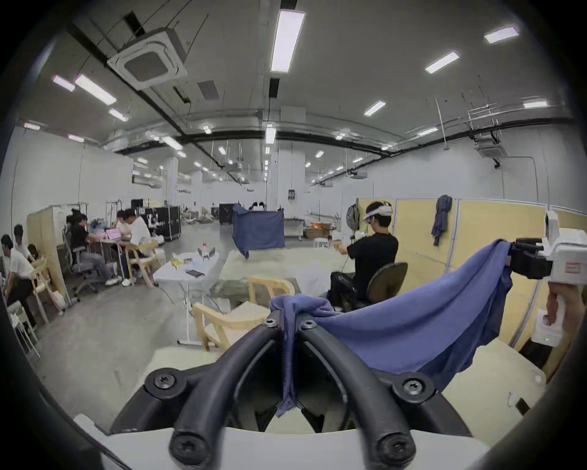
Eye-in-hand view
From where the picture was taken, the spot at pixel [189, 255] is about 146 centimeters away.
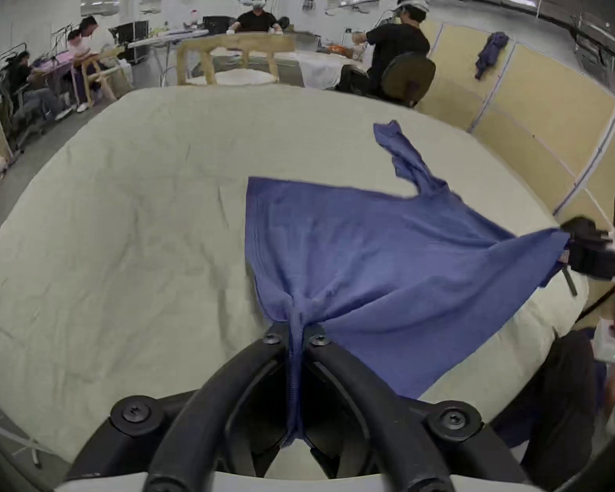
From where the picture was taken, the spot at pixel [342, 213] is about 34 centimeters away.
